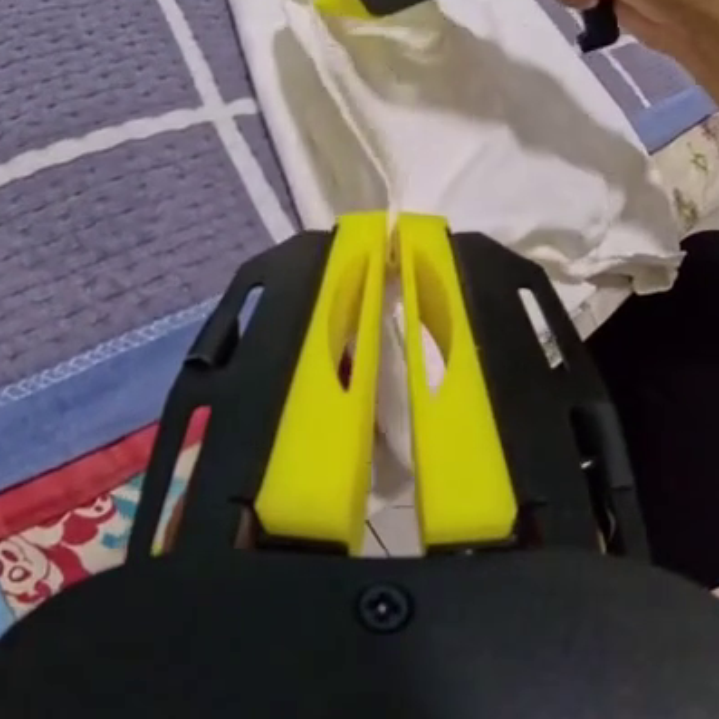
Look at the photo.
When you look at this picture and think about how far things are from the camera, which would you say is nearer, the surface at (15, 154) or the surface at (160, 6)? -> The surface at (15, 154) is nearer the lens.
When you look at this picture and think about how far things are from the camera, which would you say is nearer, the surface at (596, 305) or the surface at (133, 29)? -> The surface at (133, 29) is nearer the lens.
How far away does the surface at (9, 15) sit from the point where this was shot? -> Estimated at 23.0 centimeters.
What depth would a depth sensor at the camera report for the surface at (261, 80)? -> The depth is 27.4 centimeters.
